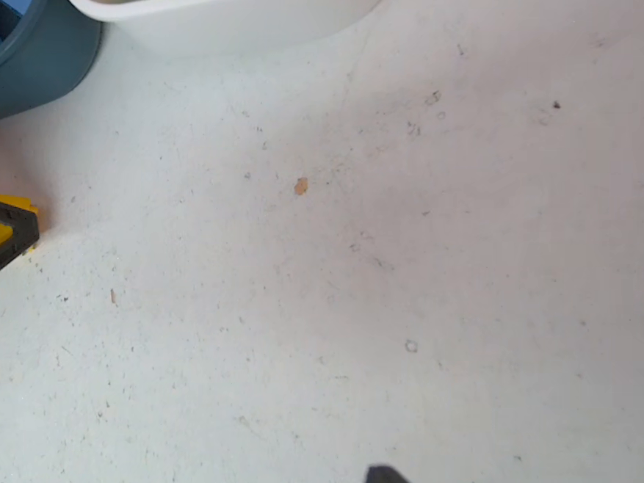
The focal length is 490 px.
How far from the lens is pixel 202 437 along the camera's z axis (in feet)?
0.729

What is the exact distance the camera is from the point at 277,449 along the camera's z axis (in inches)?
8.49

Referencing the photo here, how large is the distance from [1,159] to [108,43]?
0.327 ft

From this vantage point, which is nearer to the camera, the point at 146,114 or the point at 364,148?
the point at 364,148

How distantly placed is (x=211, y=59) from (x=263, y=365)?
0.150 metres

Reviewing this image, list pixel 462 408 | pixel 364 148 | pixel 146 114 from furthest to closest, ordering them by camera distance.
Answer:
pixel 146 114, pixel 364 148, pixel 462 408

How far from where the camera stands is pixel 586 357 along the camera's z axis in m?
0.208

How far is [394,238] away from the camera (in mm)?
225

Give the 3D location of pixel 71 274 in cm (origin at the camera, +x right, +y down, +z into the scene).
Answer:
(-13.7, 1.8, 24.9)

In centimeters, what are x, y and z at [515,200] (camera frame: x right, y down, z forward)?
(6.8, -1.5, 22.0)

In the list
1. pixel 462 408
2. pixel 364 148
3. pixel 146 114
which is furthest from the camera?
pixel 146 114

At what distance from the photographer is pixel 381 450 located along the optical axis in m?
0.210

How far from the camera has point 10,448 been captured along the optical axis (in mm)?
237

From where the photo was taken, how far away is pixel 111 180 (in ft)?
0.835

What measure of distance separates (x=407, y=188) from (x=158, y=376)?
0.138m

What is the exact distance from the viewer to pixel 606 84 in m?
0.223

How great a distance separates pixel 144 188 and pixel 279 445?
0.439 ft

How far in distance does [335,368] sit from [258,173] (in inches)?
3.51

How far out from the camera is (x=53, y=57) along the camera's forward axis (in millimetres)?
233

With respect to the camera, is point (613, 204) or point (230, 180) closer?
point (613, 204)

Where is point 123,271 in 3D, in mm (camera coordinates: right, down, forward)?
(-103, 15, 243)

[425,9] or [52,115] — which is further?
[52,115]

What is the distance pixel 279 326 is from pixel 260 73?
0.118 m
